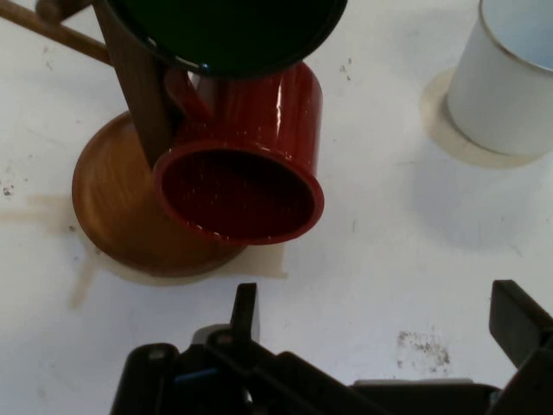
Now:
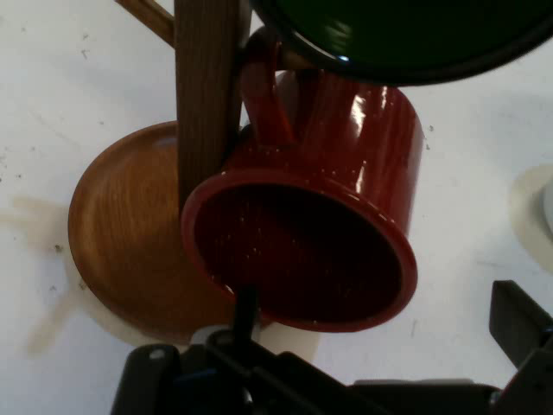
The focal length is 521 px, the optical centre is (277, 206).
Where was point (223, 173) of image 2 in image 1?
[170, 150]
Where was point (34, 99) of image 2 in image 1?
[18, 115]
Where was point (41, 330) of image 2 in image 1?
[76, 290]
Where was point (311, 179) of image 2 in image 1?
[230, 141]
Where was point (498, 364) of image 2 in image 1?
[421, 237]
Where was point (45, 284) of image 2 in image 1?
[70, 257]
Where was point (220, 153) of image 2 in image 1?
[169, 133]
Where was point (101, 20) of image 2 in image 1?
hidden
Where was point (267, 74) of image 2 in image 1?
[182, 74]
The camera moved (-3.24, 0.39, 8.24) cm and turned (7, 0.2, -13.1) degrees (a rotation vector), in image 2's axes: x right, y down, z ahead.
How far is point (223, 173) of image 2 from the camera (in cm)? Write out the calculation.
Match in image 1: (170, 150)
Lens distortion: small
Corrected for the turn = (170, 150) rotated by (-7, -0.2, 13.1) degrees = (177, 191)
Shift in x = 177 − 223 = -46 px
Pixels from centre = 177 − 277 = -100 px
Depth = (focal length × move right − pixels from centre × move ahead) / shift = (521 × (-3.24) − (-100) × 8.24) / (-46) = (-1688.04 − (-824)) / (-46) = -864.04 / (-46) = 18.8 cm
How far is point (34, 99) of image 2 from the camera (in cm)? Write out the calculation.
Match in image 1: (18, 115)
Lens distortion: small
Corrected for the turn = (18, 115) rotated by (-7, -0.2, 13.1) degrees = (41, 124)
Shift in y = 124 − 99 = 25 px
Pixels from centre = 124 − 206 = -82 px
Depth = (focal length × move down − pixels from centre × move ahead) / shift = (521 × 0.39 − (-82) × 8.24) / 25 = (203.19 − (-675.68)) / 25 = 878.87 / 25 = 35.2 cm
